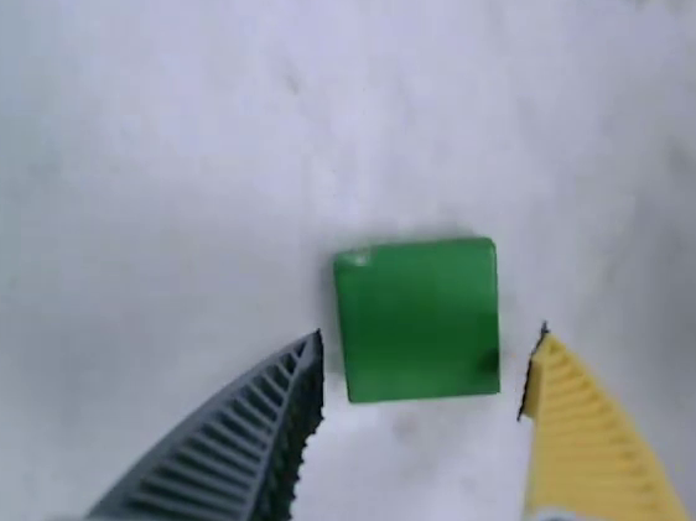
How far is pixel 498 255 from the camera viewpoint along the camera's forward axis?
126 millimetres

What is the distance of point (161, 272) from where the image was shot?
0.433 feet

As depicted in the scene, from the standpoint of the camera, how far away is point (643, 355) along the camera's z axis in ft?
0.429

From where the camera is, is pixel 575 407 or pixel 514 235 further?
pixel 514 235

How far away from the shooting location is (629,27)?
0.113 meters

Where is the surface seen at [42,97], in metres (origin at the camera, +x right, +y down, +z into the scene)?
(-0.066, -0.036, 0.123)

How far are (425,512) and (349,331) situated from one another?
57 mm

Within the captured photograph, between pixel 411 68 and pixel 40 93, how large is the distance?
8.0 centimetres

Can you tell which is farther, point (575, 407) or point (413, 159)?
point (413, 159)

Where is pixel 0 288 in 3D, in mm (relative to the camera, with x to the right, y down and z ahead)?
(-83, 7, 135)

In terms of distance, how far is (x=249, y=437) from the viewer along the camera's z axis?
0.094 meters

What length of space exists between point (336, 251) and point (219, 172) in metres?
0.031

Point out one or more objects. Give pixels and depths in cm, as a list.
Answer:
- green square (417, 318): 12.4 cm

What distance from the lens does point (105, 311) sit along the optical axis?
0.135 meters

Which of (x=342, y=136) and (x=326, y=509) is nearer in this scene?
(x=342, y=136)

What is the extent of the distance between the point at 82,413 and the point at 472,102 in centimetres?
12.1

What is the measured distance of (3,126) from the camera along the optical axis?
12.5 cm

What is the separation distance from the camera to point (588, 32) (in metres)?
0.113
